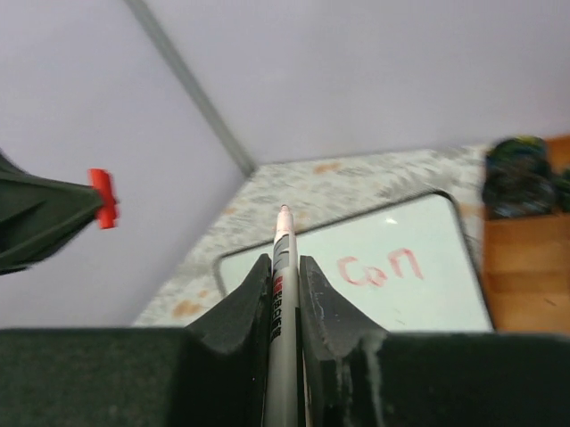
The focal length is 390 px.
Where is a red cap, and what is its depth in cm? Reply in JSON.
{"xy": [106, 215], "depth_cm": 26.3}
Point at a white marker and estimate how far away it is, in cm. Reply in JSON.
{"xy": [285, 371], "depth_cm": 9.4}
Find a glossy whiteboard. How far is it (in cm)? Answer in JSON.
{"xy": [392, 257], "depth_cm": 41.5}
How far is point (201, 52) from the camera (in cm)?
89.9
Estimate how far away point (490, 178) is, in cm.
54.7
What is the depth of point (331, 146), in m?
0.921
